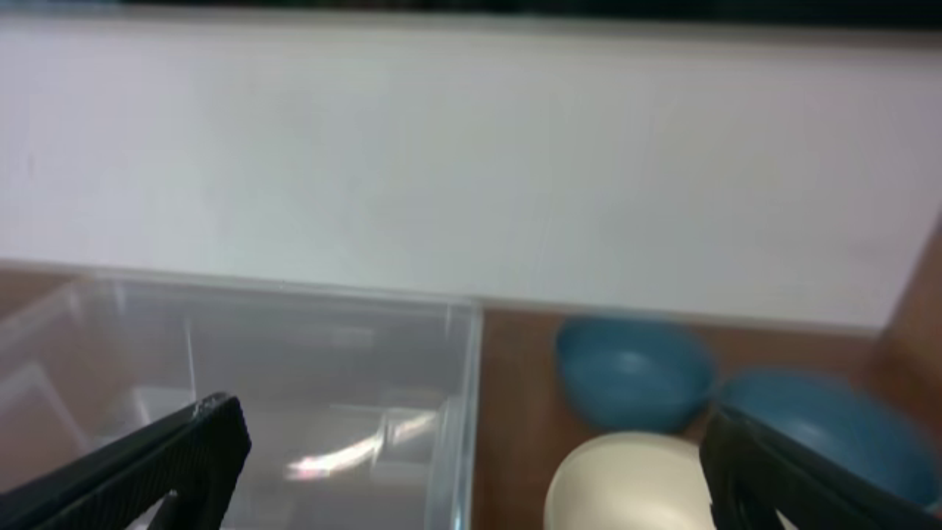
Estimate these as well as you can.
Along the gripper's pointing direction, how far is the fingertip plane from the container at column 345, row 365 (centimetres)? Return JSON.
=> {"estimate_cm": 32.3}
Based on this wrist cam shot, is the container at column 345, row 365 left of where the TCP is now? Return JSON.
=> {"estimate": true}
